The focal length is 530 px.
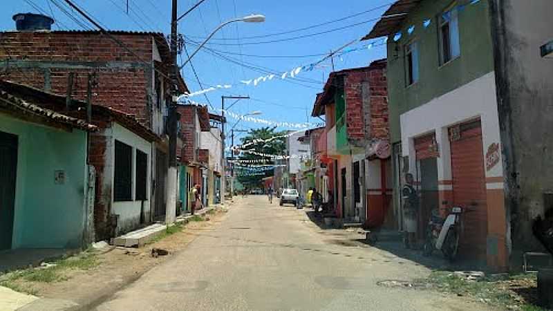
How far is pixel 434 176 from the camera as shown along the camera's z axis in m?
14.0

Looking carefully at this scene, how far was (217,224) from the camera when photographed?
997 inches

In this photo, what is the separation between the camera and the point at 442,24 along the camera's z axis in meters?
13.0

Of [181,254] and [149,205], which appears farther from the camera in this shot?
[149,205]

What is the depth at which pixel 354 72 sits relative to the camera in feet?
69.7

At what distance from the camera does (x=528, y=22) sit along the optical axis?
973cm

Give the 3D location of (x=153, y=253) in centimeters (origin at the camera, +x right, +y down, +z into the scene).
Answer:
(-317, 251, 1366)

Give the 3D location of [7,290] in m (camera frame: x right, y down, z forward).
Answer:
(-4.09, 2.06, 8.09)

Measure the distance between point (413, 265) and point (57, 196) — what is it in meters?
8.59

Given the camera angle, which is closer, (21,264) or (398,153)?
(21,264)

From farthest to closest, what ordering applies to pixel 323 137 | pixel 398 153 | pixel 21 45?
pixel 323 137 → pixel 21 45 → pixel 398 153

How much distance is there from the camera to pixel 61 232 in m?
13.0

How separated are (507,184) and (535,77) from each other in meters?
2.00

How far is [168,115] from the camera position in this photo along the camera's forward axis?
75.2ft

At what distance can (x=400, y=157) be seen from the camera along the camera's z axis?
1728cm

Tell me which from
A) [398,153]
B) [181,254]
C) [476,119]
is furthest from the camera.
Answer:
[398,153]

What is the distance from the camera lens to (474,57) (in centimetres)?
1085

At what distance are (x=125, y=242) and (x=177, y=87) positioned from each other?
11.6 m

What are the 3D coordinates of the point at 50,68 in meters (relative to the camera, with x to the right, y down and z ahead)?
(-8.70, -3.35, 20.48)

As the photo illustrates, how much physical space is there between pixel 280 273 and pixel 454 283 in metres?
3.13

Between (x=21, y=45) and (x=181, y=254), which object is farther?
(x=21, y=45)

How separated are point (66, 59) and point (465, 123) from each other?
15.4 metres

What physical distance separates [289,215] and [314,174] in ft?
48.7
